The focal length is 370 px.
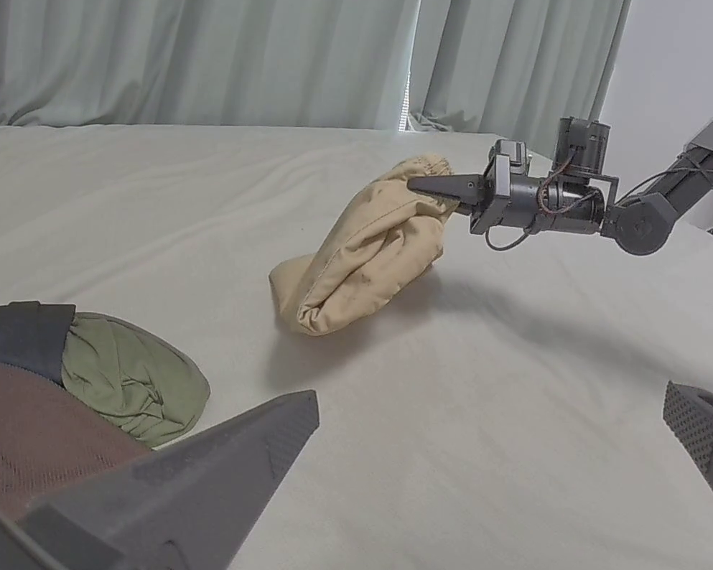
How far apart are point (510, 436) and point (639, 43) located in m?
2.284

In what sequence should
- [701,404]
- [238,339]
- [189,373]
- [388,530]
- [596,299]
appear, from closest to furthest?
[701,404], [388,530], [189,373], [238,339], [596,299]

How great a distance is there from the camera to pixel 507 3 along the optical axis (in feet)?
3.826

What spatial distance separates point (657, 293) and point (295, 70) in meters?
1.192

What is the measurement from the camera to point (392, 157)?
1.021 m

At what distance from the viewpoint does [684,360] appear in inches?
14.86

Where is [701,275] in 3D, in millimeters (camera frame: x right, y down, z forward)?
(712, 14, 566)

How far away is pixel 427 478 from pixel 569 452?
0.440 ft

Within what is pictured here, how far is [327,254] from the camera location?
318mm

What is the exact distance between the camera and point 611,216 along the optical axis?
31.5cm

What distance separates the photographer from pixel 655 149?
1.515 m

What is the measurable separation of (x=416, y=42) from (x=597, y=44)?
116.0cm

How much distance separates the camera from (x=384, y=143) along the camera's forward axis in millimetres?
1147

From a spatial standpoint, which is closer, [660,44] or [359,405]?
[359,405]

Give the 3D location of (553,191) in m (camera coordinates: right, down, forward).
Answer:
(0.195, -0.092, 0.330)

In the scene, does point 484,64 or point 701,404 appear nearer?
point 701,404

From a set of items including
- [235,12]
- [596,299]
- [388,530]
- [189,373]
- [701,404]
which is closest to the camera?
[701,404]

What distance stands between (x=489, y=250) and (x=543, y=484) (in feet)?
1.339

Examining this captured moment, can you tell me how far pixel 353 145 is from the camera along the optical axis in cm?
107.1

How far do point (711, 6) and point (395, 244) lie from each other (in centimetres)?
226.9

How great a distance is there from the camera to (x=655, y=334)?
421 millimetres

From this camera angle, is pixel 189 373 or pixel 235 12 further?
pixel 235 12

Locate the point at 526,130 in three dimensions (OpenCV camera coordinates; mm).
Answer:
(835, -780, 1633)
